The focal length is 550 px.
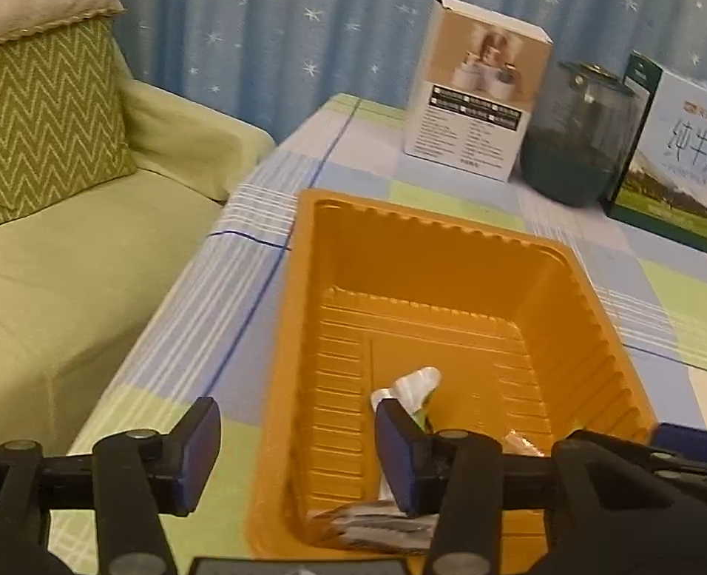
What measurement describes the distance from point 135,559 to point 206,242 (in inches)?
14.66

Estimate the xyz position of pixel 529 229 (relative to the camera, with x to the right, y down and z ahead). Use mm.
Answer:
(184, -59, 557)

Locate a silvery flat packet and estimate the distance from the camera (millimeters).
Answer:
[374, 529], 181 millimeters

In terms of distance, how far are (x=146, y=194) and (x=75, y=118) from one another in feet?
0.70

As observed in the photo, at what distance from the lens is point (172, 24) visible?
3.780 ft

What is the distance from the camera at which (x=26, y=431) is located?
68.1 centimetres

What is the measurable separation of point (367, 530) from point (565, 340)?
23.3 centimetres

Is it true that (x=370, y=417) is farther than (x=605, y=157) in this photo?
No

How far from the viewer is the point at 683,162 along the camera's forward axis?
1.929ft

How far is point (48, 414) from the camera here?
0.71 meters

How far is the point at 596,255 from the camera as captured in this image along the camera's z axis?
1.789 ft

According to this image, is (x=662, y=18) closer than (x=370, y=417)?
No

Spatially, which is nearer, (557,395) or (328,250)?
(557,395)

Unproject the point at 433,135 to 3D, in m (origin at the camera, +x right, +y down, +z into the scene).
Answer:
(0.094, -0.175, 0.624)

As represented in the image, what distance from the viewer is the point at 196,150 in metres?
1.09

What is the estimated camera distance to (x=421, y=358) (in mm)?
365

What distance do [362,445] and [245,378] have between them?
79 mm

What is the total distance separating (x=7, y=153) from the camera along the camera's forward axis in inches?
33.37
